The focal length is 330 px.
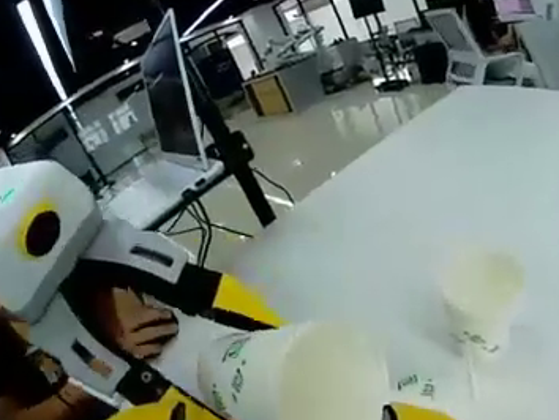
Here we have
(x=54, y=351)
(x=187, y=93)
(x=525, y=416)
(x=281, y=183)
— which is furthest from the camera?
(x=281, y=183)

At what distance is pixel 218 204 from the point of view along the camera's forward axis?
2.841 metres

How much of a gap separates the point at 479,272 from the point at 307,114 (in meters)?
4.414

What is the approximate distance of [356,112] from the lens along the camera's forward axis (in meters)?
3.634

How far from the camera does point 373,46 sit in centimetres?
420.1

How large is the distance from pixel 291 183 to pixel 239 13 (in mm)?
4662

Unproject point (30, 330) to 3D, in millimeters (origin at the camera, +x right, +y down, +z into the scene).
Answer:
(-135, 61, 133)

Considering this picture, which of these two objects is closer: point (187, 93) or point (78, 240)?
point (78, 240)

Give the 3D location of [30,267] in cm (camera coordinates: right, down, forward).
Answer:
(-11.3, 2.3, 11.9)

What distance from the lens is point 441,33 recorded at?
177.9 cm

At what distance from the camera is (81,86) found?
15.002 feet

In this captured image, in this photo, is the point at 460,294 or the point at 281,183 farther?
the point at 281,183

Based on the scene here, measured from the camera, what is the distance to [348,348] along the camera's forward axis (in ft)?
0.429

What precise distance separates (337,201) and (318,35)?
4834 mm

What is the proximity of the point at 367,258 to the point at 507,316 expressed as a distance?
0.776ft

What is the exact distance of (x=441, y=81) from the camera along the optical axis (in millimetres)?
3440

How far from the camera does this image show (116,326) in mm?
183
